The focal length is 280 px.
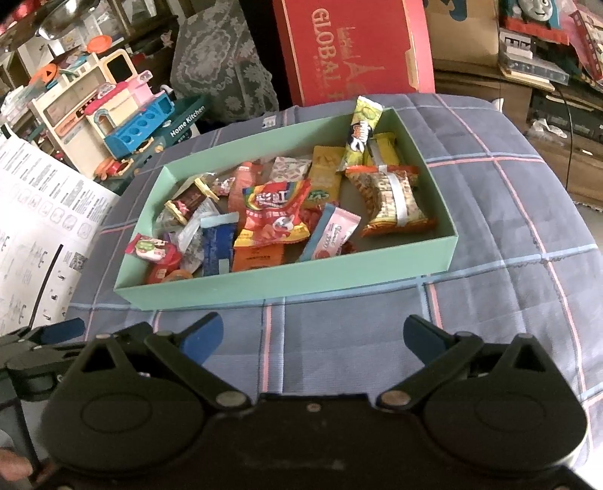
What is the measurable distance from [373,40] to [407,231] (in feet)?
1.58

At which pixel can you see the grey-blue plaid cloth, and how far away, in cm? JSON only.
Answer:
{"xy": [501, 211], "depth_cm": 28.2}

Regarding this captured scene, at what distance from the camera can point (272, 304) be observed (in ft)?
0.94

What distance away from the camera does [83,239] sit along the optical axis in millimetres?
492

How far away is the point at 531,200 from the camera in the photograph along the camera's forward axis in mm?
281

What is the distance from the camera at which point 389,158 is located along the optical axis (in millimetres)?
341

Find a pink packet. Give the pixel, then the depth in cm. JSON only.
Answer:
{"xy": [332, 236], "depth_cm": 27.2}

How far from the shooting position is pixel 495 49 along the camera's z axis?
461mm

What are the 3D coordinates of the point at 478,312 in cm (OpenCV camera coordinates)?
(15.7, 6.1, 22.7)

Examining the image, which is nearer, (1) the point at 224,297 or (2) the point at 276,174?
(1) the point at 224,297

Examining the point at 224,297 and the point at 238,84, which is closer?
the point at 224,297

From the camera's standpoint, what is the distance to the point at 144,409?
1.77 inches

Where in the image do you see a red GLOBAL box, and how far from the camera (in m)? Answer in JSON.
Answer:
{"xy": [351, 49], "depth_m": 0.505}

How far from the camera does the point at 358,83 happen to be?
0.55 meters

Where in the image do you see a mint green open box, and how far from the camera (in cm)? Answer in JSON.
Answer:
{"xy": [294, 277], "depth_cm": 25.6}

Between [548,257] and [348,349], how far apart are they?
249 mm

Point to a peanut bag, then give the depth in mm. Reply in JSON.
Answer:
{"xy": [392, 202], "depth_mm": 261}

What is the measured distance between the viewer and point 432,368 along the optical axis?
65 millimetres

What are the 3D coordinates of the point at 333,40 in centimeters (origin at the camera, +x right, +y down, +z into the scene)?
(4.7, -46.7, 49.9)

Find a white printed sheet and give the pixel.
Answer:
(34,211)

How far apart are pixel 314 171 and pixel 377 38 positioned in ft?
1.30

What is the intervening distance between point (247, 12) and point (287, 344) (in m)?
0.92
